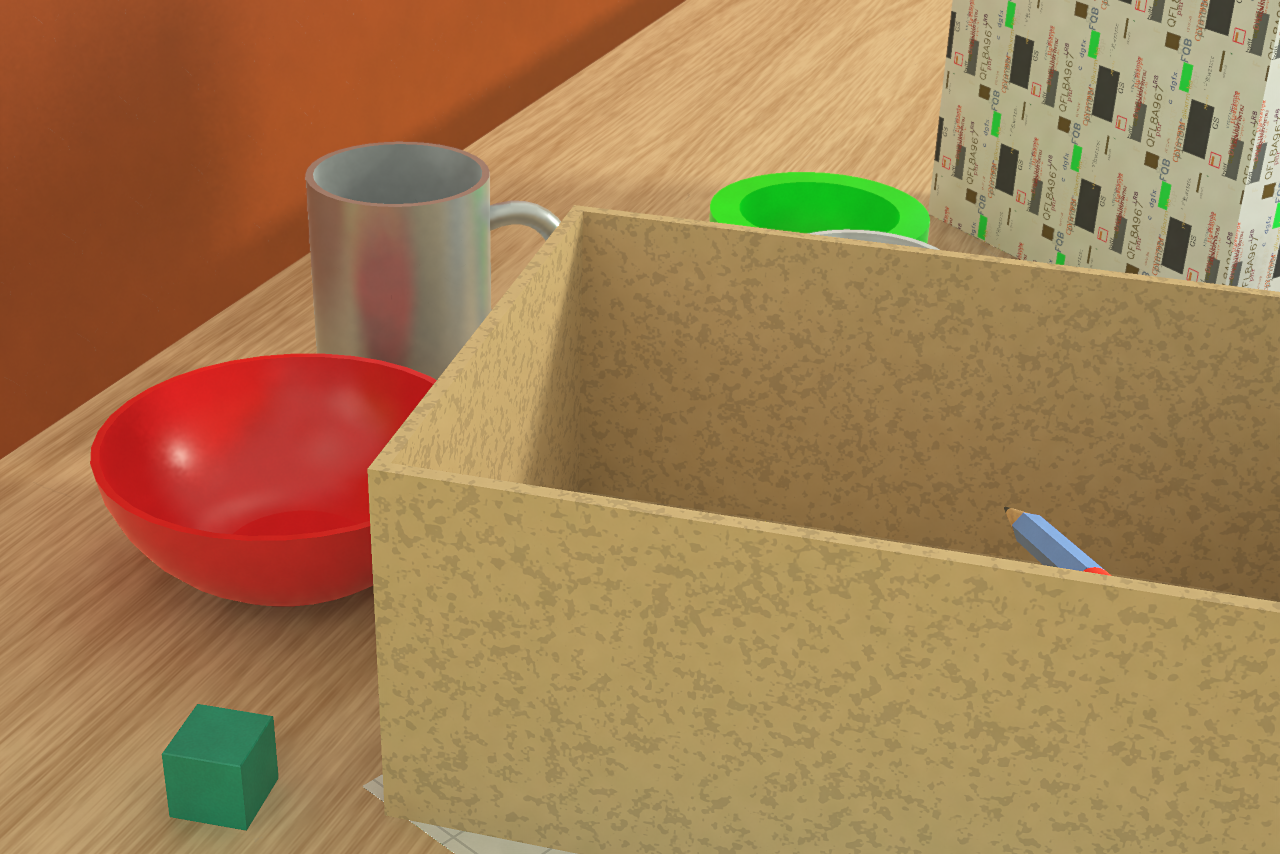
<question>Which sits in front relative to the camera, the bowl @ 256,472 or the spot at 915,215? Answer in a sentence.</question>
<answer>Of the two, the bowl @ 256,472 and the spot at 915,215, the one nearest the camera is the bowl @ 256,472.</answer>
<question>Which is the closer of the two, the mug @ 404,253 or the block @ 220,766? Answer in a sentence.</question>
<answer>Comparing the mug @ 404,253 and the block @ 220,766, the smaller distance from the camera belongs to the block.</answer>
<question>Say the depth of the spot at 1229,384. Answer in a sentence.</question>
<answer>The spot at 1229,384 lies at roughly 61.4 cm from the camera.</answer>
